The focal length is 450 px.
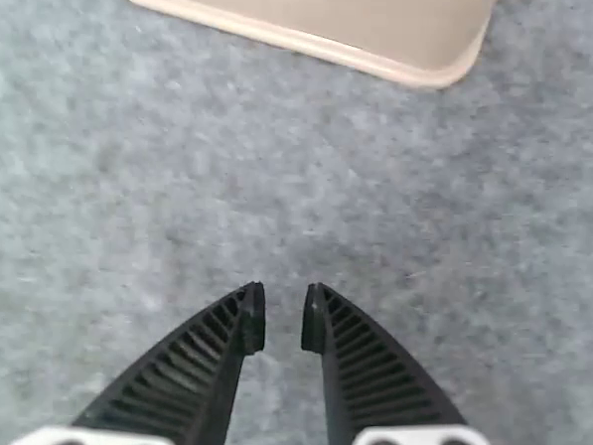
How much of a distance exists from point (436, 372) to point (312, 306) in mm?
51

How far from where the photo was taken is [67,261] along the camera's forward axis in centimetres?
15.5

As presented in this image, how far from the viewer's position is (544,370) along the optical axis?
14.0cm

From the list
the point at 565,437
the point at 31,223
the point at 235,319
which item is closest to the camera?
the point at 235,319

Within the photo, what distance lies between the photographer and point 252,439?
13.9cm

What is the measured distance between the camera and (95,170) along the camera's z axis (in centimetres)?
16.2

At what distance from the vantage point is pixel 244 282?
0.150 m

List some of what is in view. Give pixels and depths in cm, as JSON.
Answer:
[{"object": "grey felt", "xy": [123, 185], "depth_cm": 16.0}]

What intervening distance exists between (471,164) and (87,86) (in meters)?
0.143

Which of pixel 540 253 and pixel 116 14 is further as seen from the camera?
pixel 116 14

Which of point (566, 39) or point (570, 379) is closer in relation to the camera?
point (570, 379)

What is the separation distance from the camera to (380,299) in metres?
0.147

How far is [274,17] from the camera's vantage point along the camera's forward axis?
15.8 cm

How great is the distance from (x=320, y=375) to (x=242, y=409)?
0.026 meters

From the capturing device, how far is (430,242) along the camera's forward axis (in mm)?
150

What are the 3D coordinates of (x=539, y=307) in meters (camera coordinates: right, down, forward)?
(0.079, 0.027, 0.144)

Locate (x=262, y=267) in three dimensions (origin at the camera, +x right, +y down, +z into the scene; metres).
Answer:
(-0.011, 0.015, 0.151)

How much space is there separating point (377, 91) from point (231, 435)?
0.126 m
